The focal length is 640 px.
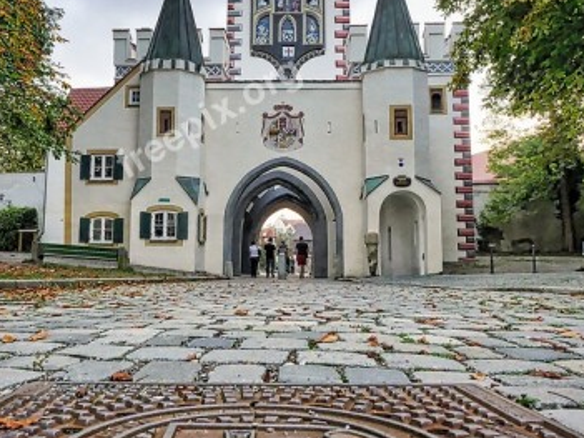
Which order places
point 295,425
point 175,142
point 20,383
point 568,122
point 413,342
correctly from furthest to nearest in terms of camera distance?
point 175,142 → point 568,122 → point 413,342 → point 20,383 → point 295,425

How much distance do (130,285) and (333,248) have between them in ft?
36.0

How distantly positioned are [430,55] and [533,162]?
599cm

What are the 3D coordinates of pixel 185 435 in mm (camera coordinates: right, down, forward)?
(-314, 622, 1872)

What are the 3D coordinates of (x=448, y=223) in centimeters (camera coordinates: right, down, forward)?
(564, 12, 2377)

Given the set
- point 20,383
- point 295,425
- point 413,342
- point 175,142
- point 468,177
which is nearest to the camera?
point 295,425

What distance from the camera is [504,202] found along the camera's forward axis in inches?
1325

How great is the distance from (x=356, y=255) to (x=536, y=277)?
756 cm

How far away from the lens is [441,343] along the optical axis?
13.8 feet

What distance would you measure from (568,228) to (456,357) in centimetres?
2866

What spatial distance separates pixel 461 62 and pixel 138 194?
12470 mm

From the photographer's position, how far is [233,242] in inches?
892

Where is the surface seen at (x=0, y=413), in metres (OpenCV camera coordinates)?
(-0.98, 0.65, 2.11)

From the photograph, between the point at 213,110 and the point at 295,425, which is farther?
the point at 213,110

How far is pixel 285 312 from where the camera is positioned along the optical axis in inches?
264

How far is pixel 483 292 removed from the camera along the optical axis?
10.9m

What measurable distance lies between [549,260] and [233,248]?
11.1 m

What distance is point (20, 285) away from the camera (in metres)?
9.60

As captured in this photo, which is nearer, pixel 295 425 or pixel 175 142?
pixel 295 425

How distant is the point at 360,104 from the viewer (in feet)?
74.9

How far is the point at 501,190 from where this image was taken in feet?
111

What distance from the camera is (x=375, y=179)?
2173 cm
